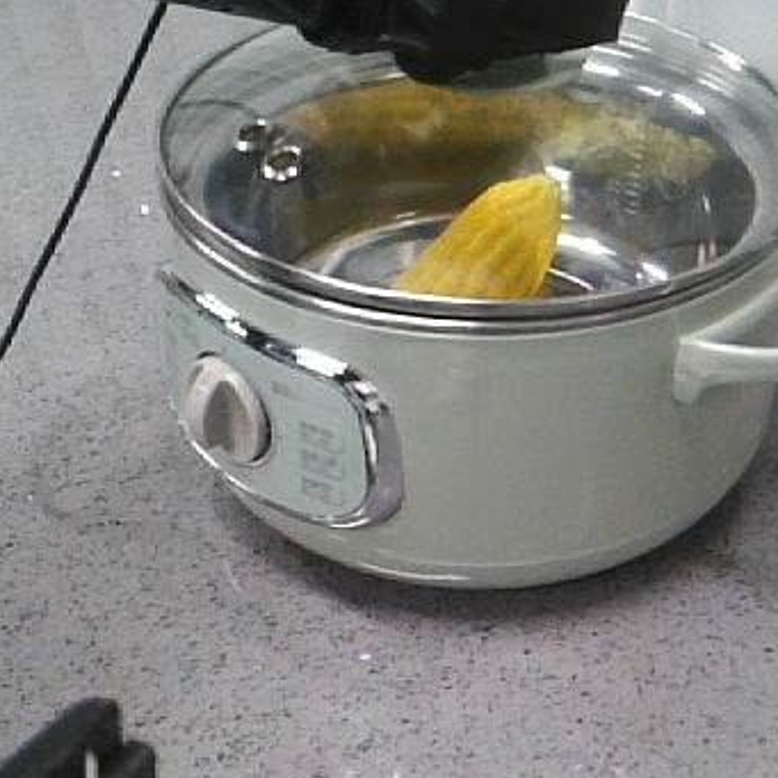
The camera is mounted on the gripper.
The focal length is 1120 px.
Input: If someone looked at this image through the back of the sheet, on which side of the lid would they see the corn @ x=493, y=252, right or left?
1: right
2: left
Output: 2
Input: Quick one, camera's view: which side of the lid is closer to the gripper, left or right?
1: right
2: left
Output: 1
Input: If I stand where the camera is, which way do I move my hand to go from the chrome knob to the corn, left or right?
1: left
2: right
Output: 2
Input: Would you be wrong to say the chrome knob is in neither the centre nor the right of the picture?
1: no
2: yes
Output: 1
